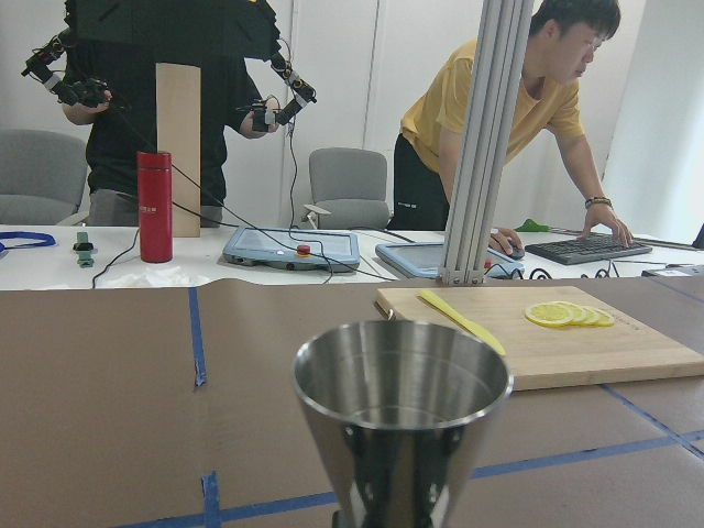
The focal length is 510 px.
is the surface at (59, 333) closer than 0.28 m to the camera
no
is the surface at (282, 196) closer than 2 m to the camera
no
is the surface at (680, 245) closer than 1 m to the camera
no
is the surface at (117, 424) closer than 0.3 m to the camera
no
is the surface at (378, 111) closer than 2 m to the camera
no
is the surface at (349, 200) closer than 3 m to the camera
yes
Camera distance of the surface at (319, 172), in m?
Maybe 2.40 m.
